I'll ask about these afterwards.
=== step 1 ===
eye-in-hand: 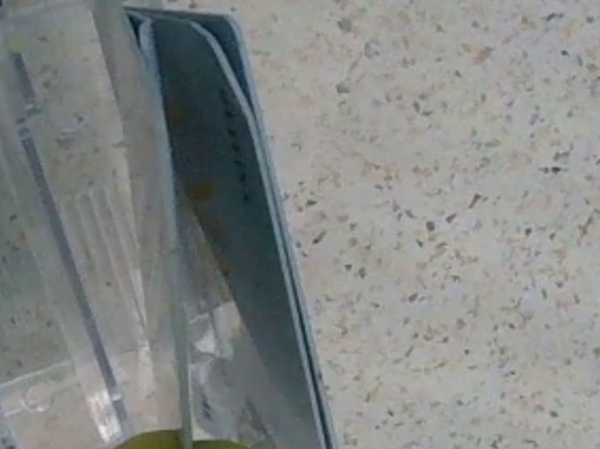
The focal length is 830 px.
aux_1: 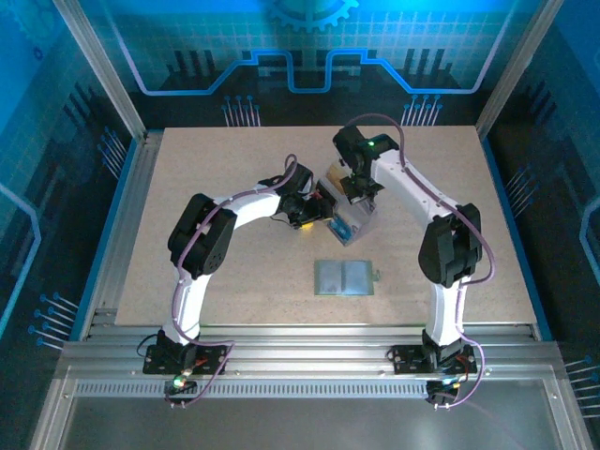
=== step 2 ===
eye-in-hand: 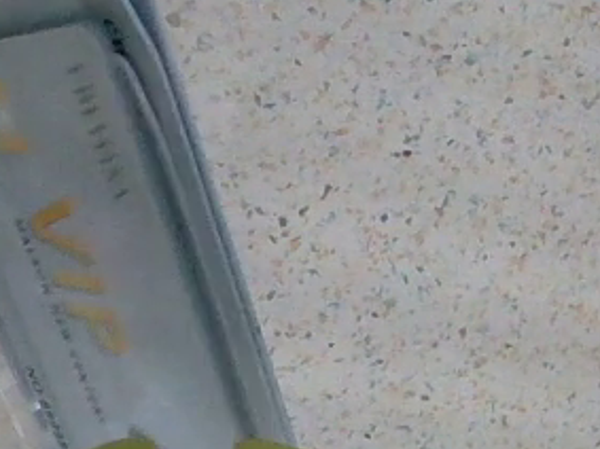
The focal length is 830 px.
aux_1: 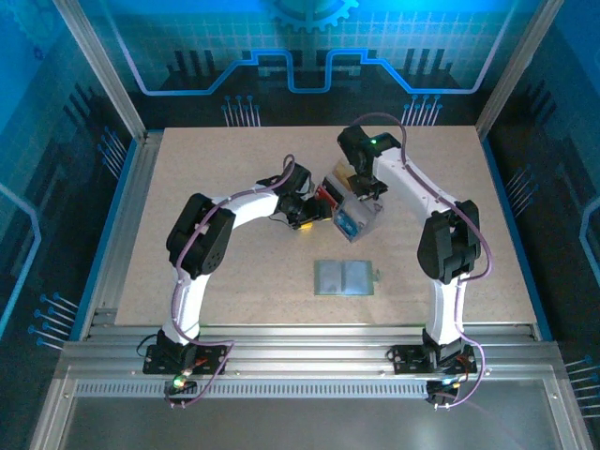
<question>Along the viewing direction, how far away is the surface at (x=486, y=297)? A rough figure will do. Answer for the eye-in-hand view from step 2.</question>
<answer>Maybe 28 cm.</answer>
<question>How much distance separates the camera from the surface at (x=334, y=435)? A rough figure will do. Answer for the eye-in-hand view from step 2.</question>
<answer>Roughly 27 cm.</answer>
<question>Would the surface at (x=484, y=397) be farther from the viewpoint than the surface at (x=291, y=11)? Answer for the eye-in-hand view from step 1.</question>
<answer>yep</answer>
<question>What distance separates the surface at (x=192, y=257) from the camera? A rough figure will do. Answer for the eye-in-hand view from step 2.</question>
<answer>It's 10 cm away.</answer>
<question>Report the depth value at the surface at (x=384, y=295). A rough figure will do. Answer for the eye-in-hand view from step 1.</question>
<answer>Roughly 26 cm from the viewpoint.</answer>
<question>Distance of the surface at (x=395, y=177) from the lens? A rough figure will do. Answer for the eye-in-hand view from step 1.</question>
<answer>Estimated at 25 cm.</answer>
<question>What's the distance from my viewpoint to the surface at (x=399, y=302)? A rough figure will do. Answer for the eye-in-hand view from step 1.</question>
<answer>That's 26 cm.</answer>
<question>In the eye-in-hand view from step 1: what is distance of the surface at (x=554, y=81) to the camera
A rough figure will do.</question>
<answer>I'd estimate 26 cm.</answer>
